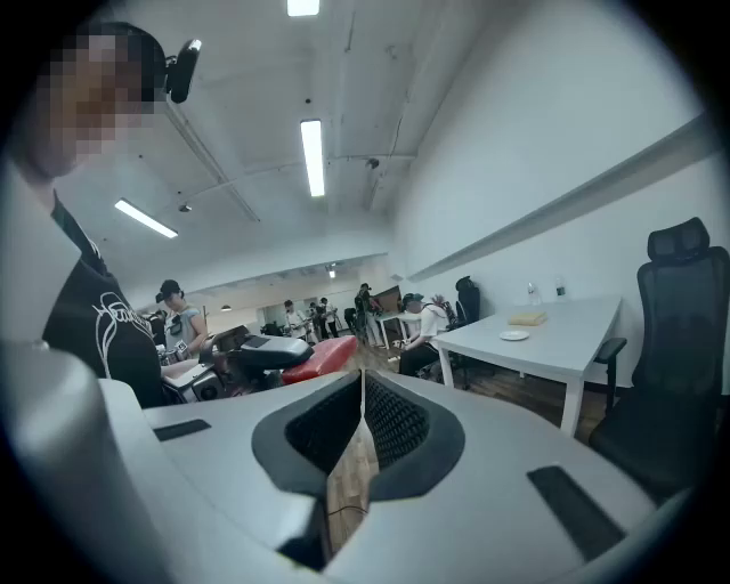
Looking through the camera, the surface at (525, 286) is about 48.2in away.
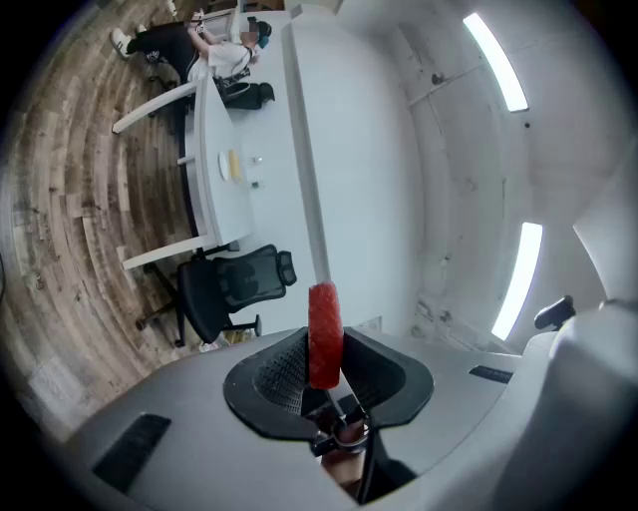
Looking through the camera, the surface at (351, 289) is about 75.6in away.
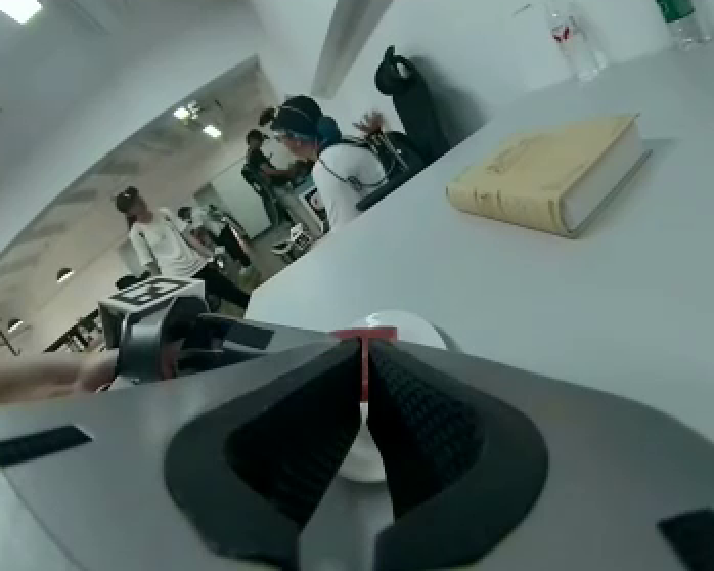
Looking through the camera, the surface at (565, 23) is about 16.9in away.
